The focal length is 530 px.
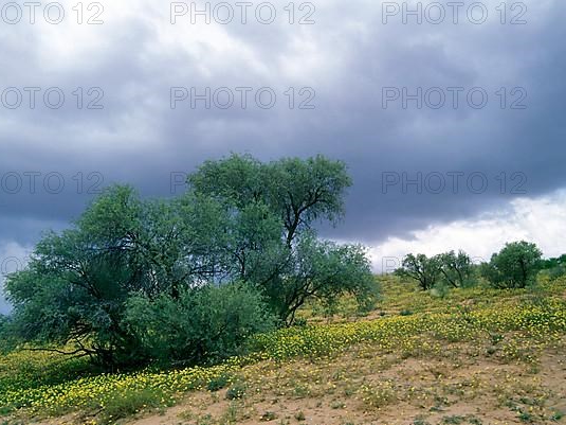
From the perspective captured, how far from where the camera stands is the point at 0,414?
51.5 feet

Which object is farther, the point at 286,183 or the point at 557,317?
the point at 286,183

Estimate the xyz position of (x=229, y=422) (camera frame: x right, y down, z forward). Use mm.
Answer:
(-1164, 4511, 11482)

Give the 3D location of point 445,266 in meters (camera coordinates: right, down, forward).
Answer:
(15.92, 5.28, 52.53)

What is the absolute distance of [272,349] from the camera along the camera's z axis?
59.2 ft

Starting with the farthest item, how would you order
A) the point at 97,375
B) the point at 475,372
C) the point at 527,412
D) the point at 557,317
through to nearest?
the point at 97,375, the point at 557,317, the point at 475,372, the point at 527,412

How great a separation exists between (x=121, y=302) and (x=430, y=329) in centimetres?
1241

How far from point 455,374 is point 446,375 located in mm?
216

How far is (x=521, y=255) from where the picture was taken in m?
35.4

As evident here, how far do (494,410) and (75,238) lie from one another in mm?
17485

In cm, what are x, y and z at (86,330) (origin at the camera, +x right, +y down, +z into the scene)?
(-826, 493, 2228)

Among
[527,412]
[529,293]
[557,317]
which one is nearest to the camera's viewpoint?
[527,412]

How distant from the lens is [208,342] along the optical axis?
63.6 ft

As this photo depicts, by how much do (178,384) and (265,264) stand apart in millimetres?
10719

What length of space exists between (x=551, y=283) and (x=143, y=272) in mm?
25658

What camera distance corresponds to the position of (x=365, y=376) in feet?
45.2

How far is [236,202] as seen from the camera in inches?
1132

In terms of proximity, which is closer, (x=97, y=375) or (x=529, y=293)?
(x=97, y=375)

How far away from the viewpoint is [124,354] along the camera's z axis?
22.4 meters

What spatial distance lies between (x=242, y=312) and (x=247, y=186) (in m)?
12.0

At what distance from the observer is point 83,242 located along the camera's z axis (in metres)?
22.3

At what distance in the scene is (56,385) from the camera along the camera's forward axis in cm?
1942

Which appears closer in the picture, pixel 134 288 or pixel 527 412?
pixel 527 412
